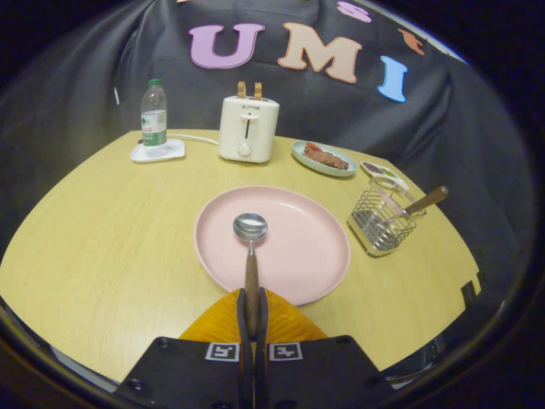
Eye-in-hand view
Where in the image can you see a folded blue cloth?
I can't tell, because I don't see any folded blue cloth.
I want the one farther from the camera, the plate seen at 307,255 or pixel 323,195. Answer in a sentence.
Pixel 323,195 is more distant.
